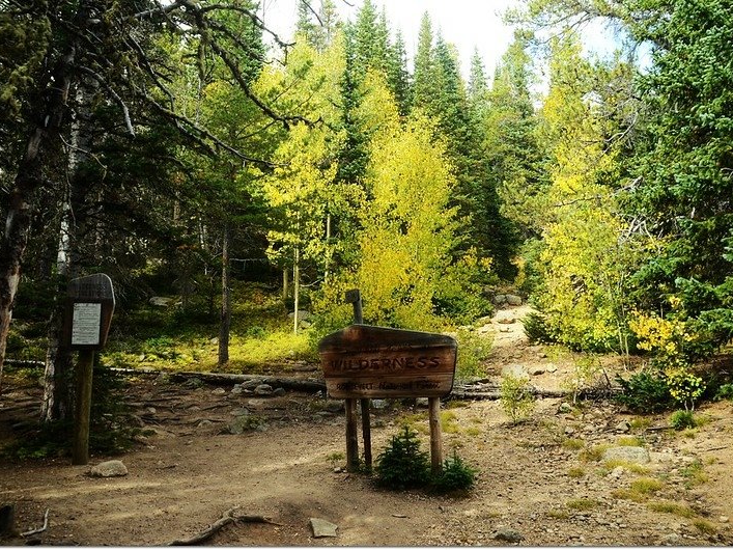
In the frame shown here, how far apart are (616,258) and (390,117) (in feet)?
47.3

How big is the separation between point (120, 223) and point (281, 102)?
10470mm

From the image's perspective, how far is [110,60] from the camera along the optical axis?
17.8 feet

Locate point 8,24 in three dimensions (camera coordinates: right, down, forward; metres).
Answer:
(-2.61, -1.82, 3.68)

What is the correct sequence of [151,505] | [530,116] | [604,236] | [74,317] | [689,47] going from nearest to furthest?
[151,505] → [74,317] → [689,47] → [604,236] → [530,116]

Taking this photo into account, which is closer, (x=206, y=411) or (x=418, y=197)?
(x=206, y=411)

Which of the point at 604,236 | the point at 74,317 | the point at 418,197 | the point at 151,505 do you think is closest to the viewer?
the point at 151,505

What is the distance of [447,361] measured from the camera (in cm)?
650

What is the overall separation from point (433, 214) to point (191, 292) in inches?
525

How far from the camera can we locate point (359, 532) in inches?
203

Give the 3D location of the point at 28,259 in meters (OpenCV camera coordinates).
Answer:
(-5.35, -0.24, 7.99)

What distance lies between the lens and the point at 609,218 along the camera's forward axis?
1187 cm

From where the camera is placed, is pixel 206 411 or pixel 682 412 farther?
pixel 206 411

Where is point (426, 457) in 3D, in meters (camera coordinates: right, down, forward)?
(0.82, 2.49, 6.95)

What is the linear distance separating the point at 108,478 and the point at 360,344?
3594mm

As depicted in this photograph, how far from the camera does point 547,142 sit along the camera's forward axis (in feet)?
70.1

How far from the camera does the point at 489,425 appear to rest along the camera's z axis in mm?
11158

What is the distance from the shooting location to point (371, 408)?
12713mm

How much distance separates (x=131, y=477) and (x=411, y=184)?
1223 centimetres

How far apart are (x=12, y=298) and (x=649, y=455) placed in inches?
363

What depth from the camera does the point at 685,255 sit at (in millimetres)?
9847

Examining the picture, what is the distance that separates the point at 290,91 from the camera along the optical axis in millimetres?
19208
